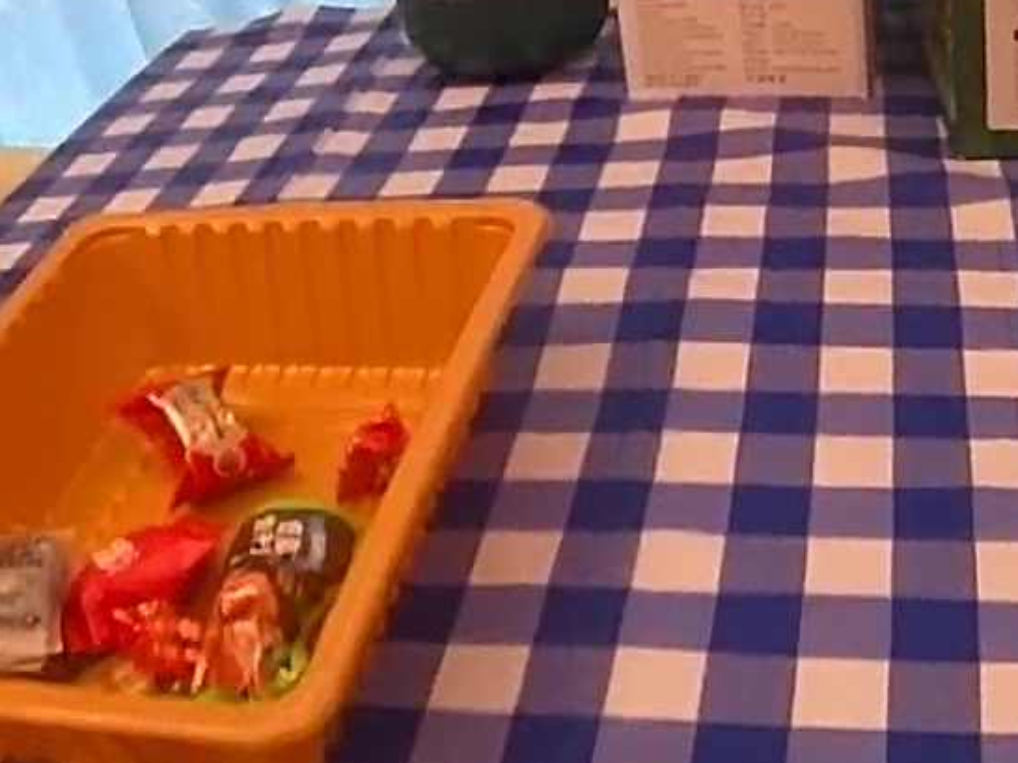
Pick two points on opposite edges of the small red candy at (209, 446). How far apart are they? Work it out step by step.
Physical span ≈ 5.1 cm
Endpoints: (165, 378), (237, 488)
Span in the image = √((237 - 165)² + (488 - 378)²) = 131 px
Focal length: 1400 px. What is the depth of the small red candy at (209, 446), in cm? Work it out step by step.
Distance from the camera = focal length · physical span / span in the image = 1400 · 5.1 / 131 = 54.5 cm
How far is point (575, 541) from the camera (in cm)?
47.9
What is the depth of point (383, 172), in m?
0.707
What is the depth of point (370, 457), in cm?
50.2
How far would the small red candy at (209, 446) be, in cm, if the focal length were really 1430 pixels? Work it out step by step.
Distance from the camera = focal length · physical span / span in the image = 1430 · 5.1 / 131 = 55.7 cm
